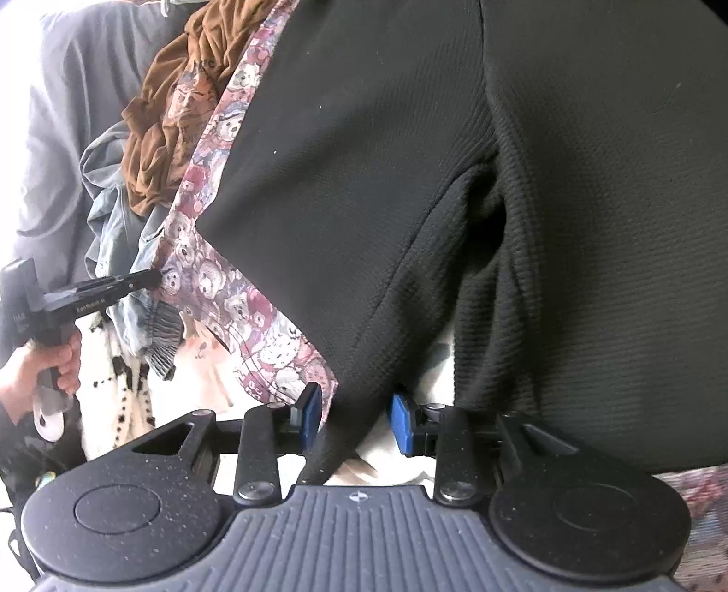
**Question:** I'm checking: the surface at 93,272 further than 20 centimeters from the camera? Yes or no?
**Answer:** Yes

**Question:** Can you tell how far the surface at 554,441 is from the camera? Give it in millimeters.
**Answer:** 69 millimeters

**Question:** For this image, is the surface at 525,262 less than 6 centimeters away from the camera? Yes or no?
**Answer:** No

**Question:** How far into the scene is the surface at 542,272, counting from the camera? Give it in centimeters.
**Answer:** 10.1 centimeters

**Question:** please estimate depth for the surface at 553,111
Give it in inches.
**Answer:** 4.0 inches

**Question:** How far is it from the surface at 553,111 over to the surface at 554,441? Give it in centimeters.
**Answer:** 11.3 centimeters

